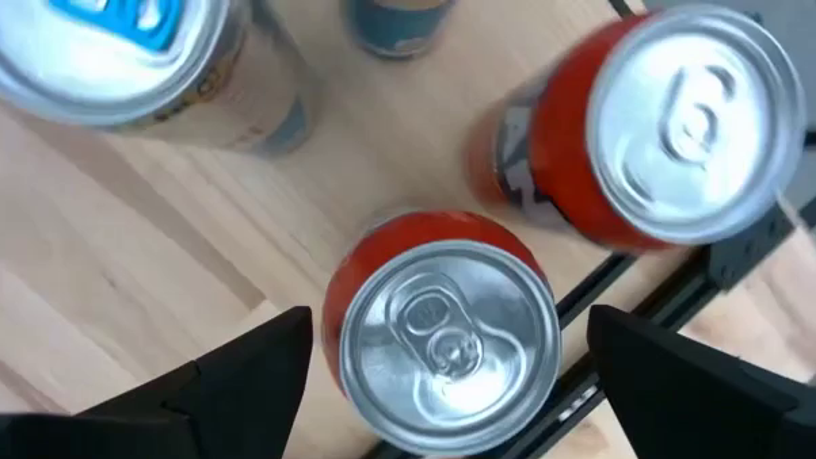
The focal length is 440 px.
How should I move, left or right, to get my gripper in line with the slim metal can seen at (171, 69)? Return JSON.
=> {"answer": "left"}
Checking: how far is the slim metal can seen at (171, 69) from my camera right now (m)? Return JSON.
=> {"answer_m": 0.083}
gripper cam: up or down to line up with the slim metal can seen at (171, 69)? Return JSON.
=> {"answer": "up"}
